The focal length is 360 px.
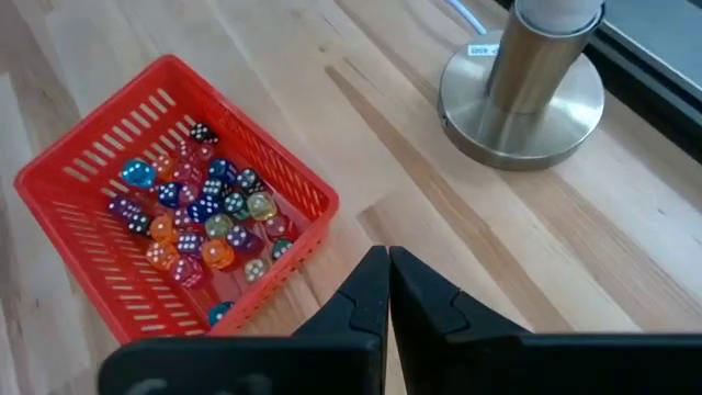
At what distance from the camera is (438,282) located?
79 millimetres

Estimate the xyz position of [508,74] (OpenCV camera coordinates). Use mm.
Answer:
(83, -68, 196)

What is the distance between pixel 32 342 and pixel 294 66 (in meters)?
0.25

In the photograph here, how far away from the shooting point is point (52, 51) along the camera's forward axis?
31.6 cm

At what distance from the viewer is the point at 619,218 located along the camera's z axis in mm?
202

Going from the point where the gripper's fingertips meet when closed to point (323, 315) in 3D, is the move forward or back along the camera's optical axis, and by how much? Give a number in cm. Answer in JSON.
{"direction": "back", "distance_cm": 4.5}

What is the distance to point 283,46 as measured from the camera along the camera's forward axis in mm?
283

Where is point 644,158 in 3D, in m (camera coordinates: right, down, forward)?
(0.173, -0.023, 0.213)

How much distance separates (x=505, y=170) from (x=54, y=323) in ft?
0.98

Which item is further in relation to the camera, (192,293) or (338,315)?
(192,293)

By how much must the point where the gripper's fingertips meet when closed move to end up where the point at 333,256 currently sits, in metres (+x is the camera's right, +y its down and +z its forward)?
(-0.025, 0.017, 0.107)

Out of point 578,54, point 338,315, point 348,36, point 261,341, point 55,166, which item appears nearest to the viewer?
point 261,341

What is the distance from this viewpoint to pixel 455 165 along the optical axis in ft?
0.75

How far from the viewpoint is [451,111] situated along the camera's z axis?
22.3 cm

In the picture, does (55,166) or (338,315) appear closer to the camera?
(338,315)

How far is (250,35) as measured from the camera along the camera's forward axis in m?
0.29

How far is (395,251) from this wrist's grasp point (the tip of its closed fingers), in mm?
9

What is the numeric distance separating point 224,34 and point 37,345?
0.26 m

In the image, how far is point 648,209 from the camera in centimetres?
20.2

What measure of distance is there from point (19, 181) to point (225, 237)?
0.372 ft

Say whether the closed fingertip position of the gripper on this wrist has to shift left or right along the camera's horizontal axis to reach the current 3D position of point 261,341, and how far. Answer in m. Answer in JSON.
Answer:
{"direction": "left", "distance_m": 0.020}

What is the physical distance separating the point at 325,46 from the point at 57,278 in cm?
24.8

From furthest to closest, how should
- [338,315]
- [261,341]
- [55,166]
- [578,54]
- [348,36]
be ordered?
[348,36], [55,166], [578,54], [338,315], [261,341]

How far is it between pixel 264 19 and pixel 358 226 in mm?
201

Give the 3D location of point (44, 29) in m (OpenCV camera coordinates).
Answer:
(-0.294, -0.157, 0.328)

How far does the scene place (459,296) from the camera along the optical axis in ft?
0.23
